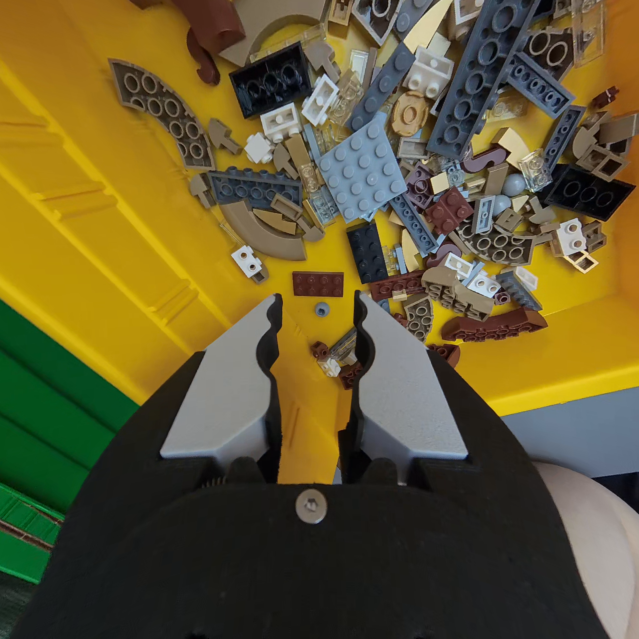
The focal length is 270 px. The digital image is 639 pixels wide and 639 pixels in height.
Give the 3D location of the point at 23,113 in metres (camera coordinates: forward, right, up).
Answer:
(0.090, -0.099, 0.069)

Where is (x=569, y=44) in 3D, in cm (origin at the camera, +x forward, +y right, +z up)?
(9.9, 9.2, 10.1)

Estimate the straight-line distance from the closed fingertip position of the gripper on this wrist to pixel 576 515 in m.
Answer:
0.257

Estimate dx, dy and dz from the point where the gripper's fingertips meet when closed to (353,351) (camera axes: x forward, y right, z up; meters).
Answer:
(0.039, 0.025, -0.038)

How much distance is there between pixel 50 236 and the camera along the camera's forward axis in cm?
8.5

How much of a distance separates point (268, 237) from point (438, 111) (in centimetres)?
9.5

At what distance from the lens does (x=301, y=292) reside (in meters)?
0.171

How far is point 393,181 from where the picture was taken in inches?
4.78

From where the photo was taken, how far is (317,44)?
0.349 feet

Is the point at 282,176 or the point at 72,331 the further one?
the point at 282,176

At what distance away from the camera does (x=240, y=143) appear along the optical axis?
134mm

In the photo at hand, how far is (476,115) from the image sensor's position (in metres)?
0.106

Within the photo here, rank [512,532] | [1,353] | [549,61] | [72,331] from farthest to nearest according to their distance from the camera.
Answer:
1. [1,353]
2. [549,61]
3. [72,331]
4. [512,532]

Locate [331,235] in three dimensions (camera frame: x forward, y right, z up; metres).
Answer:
(0.154, 0.007, 0.049)

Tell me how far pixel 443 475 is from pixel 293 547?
34 mm

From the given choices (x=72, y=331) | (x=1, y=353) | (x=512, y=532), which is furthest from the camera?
(x=1, y=353)

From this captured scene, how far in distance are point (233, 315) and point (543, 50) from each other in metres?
0.167

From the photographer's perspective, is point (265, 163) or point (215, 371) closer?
point (215, 371)

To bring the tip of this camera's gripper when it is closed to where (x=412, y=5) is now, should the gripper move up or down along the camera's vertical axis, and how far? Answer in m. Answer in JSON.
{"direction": "up", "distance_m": 0.101}

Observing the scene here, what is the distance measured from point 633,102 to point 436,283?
9.7 cm

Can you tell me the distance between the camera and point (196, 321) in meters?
0.122

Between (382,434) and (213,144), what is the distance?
0.152 m

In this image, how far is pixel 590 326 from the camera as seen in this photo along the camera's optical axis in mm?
149

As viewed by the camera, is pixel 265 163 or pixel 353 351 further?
pixel 353 351

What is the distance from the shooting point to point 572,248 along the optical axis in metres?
0.131

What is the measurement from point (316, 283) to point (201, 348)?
0.079 meters

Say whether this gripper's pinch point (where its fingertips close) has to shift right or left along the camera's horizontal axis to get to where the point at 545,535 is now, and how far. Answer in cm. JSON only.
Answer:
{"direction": "right", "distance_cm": 4.2}
